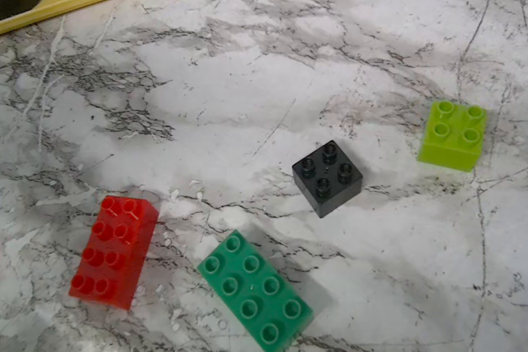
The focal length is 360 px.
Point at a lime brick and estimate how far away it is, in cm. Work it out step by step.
Pixel: (455, 129)
Edges: (446, 166), (460, 104)
Size in the image = √((460 − 446)² + (166 − 104)²) = 64 px
Physical size ≈ 3.7 cm
Distance from the camera = focal length × physical size ÷ size in the image = 360 × 3.7 ÷ 64 = 20.8 cm
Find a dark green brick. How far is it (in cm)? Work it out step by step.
Pixel: (247, 282)
Edges: (215, 249), (294, 337)
Size in the image = √((294 − 215)² + (337 − 249)²) = 118 px
Physical size ≈ 6.5 cm
Distance from the camera = focal length × physical size ÷ size in the image = 360 × 6.5 ÷ 118 = 19.8 cm
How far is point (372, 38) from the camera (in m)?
0.29
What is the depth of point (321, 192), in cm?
21.5
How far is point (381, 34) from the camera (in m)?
0.29
